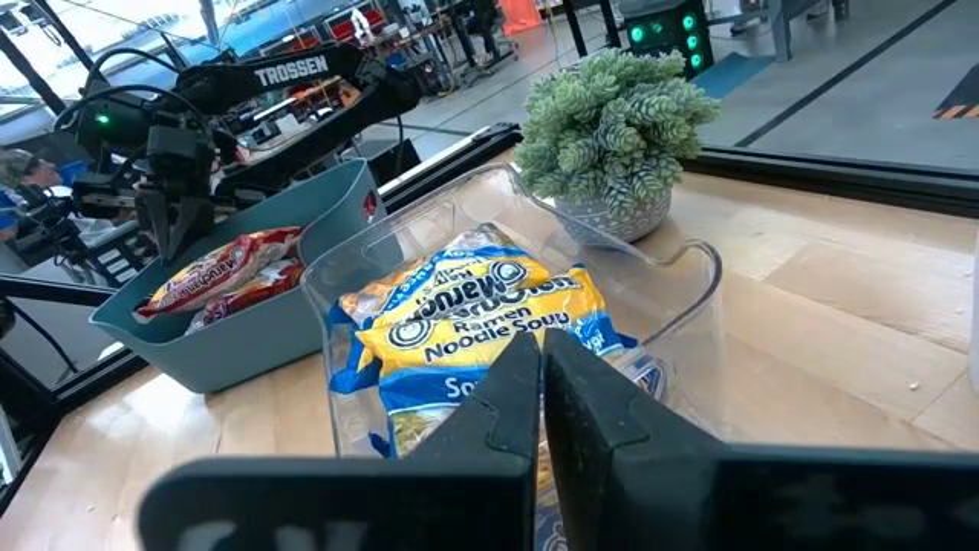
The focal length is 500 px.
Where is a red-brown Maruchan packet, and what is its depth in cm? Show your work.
Pixel: (225, 268)
Endpoints: (208, 253), (228, 291)
Span in pixels = √((228 - 208)² + (291 - 253)²) = 43 px
Real span ≈ 4.3 cm
Depth = focal length · real span / span in pixels = 500 · 4.3 / 43 = 50.0 cm
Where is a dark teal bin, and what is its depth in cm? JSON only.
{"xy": [266, 335], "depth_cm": 47.8}
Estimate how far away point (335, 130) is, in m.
0.661
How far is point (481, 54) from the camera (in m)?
4.296
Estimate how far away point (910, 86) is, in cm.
190.7
